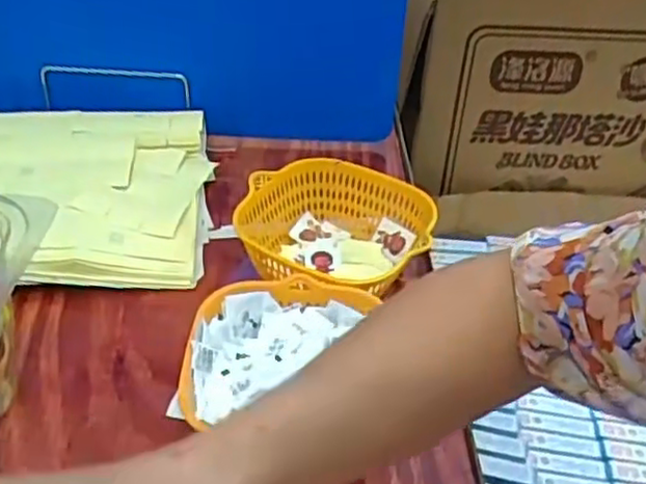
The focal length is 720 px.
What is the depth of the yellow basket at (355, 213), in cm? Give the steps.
Endpoints: (233, 210), (433, 237)
True size ≈ 17.0 cm
Apparent size = √((433 − 233)² + (237 − 210)²) = 202 px
Distance from the camera = focal length × true size / apparent size = 720 × 17.0 / 202 = 60.6 cm
